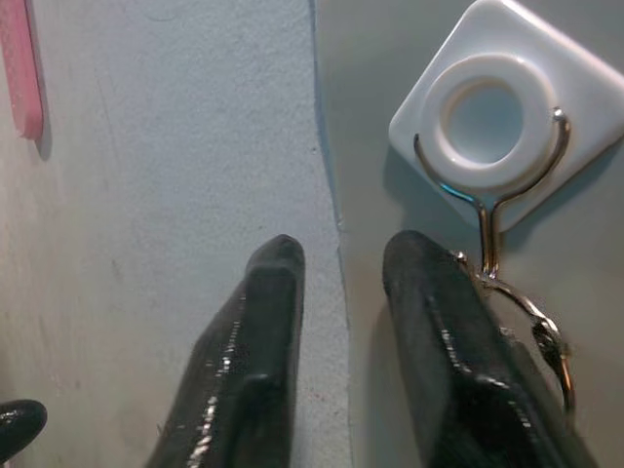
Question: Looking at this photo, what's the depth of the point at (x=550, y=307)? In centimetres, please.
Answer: ~8.3 cm

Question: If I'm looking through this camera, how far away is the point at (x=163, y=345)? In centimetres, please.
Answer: ~25.1 cm

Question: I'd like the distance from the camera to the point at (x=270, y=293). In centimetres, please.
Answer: ~7.2 cm

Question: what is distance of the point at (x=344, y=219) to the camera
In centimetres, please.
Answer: ~12.5 cm

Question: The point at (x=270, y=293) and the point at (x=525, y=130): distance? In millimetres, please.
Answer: ~61 mm

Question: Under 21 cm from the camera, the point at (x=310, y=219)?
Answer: Yes

